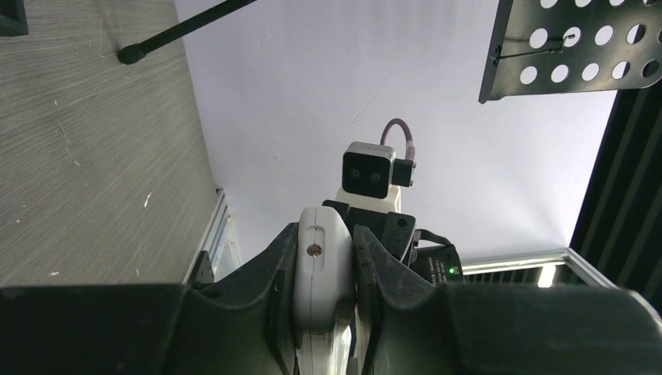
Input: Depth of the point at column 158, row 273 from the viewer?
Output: 42.8 cm
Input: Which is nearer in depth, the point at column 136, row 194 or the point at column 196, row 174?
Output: the point at column 136, row 194
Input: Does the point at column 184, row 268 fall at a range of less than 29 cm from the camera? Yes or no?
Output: no
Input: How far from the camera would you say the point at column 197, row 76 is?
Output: 64.2 cm
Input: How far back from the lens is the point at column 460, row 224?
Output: 89.2 cm
